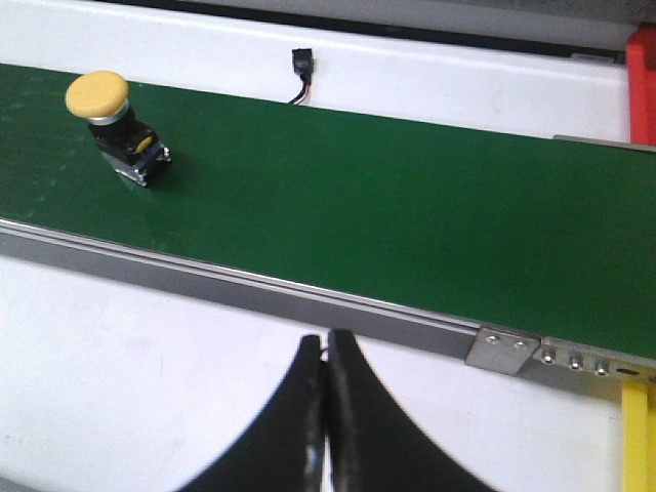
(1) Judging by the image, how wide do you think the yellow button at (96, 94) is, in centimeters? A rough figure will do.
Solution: 4 cm
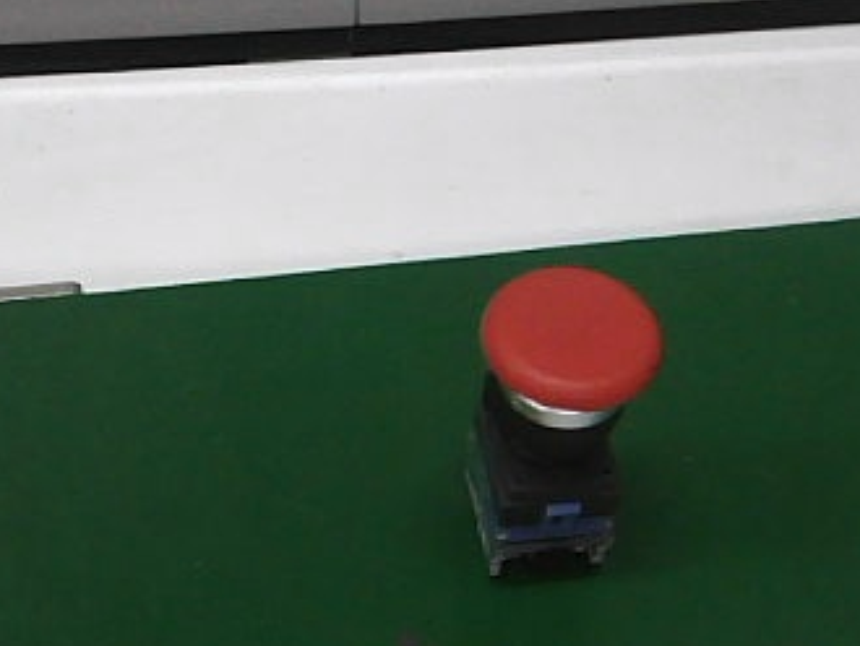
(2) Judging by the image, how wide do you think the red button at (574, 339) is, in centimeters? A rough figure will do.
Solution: 4 cm
